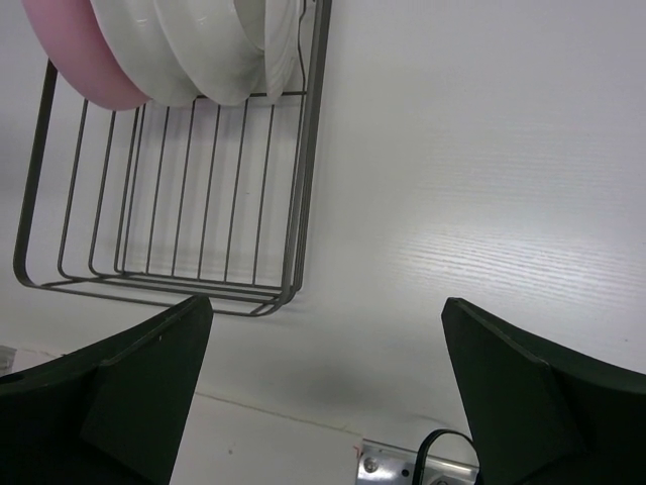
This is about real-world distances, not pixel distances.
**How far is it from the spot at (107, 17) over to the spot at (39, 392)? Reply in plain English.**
distance from the spot at (107, 17) to the spot at (39, 392) is roughly 30.8 cm

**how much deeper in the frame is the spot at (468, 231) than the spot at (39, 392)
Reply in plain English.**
Along the depth axis, the spot at (468, 231) lies beyond the spot at (39, 392) by 29.0 cm.

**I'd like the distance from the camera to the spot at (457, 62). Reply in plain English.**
The z-distance from the camera to the spot at (457, 62) is 37.2 cm.

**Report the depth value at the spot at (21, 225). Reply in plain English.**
The photo places the spot at (21, 225) at a depth of 33.8 cm.

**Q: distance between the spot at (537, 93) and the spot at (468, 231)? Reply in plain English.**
From the spot at (537, 93) to the spot at (468, 231) it is 13.9 cm.

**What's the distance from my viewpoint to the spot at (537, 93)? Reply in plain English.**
The photo places the spot at (537, 93) at a depth of 35.2 cm.

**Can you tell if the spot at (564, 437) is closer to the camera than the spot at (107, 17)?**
yep

